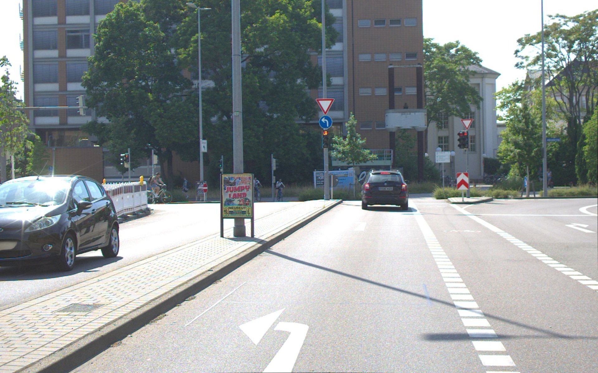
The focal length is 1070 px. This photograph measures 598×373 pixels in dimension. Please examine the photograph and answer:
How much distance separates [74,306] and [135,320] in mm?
1092

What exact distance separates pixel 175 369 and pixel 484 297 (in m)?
5.55

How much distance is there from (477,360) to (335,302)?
3.68 metres

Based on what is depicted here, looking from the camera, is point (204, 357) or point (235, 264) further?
point (235, 264)

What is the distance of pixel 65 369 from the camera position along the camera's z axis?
7.61 m

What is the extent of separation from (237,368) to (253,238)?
12.8 metres

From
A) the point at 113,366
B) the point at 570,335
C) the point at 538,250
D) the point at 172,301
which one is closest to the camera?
the point at 113,366

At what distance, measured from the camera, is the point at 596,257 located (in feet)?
61.2

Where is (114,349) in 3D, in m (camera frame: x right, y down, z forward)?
(-1.50, 1.37, 8.79)

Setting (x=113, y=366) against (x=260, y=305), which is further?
(x=260, y=305)

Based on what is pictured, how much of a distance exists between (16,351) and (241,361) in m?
1.72

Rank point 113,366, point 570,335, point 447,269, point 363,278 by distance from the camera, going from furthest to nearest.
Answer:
point 447,269 → point 363,278 → point 570,335 → point 113,366

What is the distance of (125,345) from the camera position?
9.01 meters

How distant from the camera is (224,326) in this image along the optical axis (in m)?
10.3

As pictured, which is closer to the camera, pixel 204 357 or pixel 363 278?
pixel 204 357

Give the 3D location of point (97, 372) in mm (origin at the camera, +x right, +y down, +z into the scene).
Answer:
(-1483, 1404, 7947)

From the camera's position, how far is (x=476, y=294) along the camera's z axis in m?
13.0

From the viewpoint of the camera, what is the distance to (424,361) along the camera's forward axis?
8391 mm

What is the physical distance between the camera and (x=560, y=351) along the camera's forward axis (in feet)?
29.3

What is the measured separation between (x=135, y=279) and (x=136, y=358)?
4765mm

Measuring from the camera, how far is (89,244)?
16.5 meters

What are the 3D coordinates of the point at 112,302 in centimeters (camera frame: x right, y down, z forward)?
(-191, 123, 1102)

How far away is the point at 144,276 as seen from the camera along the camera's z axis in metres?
13.6
